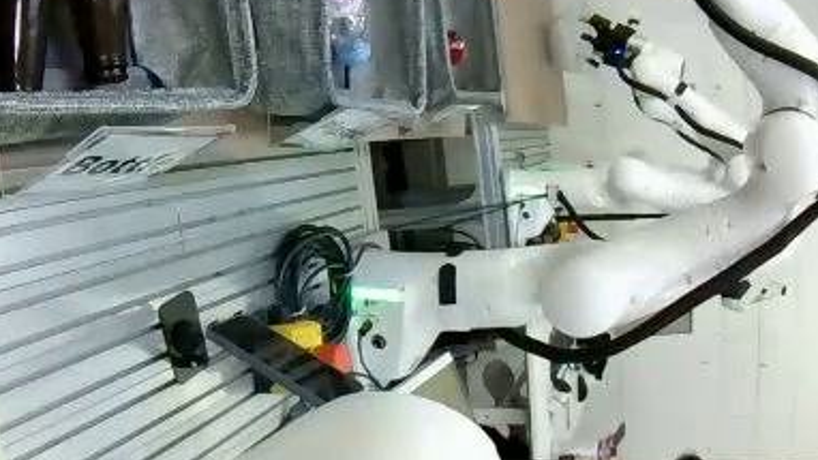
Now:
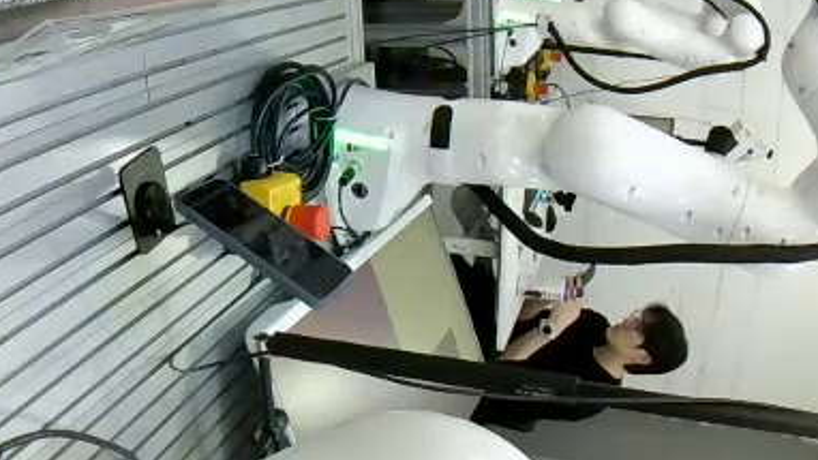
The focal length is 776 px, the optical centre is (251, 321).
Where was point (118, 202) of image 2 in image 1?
[158, 335]
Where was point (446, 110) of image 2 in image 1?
[450, 267]
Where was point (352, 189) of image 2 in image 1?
[371, 340]
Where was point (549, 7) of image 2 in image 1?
[557, 177]
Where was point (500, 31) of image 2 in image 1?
[512, 205]
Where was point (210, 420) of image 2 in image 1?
out of view
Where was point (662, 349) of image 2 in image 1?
out of view
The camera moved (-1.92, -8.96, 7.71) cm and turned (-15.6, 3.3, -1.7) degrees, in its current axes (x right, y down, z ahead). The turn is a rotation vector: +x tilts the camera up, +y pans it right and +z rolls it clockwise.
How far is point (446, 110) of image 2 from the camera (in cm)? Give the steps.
In image 1: (450, 267)
Lens distortion: too large to triangulate
Estimated depth ≈ 91.5 cm
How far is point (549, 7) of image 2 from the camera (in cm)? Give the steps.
In image 1: (557, 177)
Lens distortion: too large to triangulate
Estimated depth ≈ 183.5 cm
